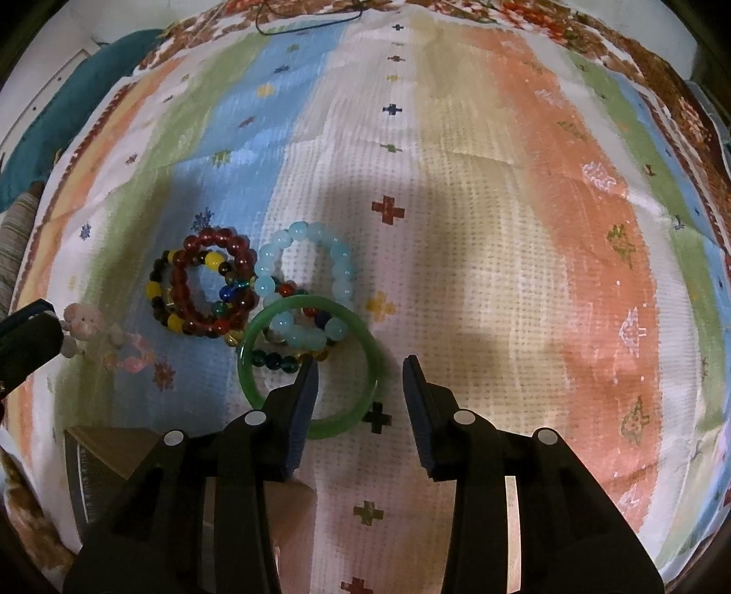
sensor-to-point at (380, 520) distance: 11.3 cm
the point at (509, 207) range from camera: 15.8 cm
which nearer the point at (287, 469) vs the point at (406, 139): the point at (287, 469)
